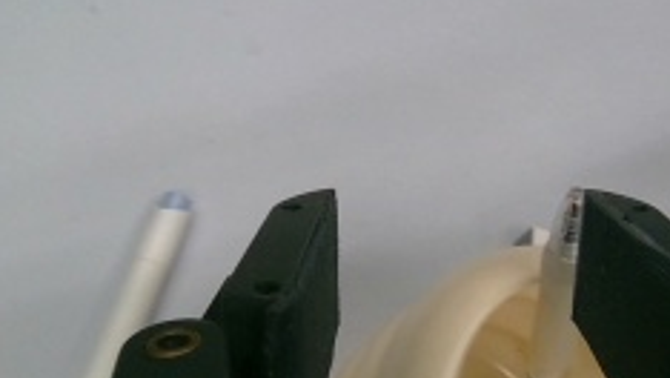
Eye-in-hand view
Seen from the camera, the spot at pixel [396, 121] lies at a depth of 0.280 metres.
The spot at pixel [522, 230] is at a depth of 0.271 metres.
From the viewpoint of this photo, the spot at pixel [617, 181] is 0.297 metres away.
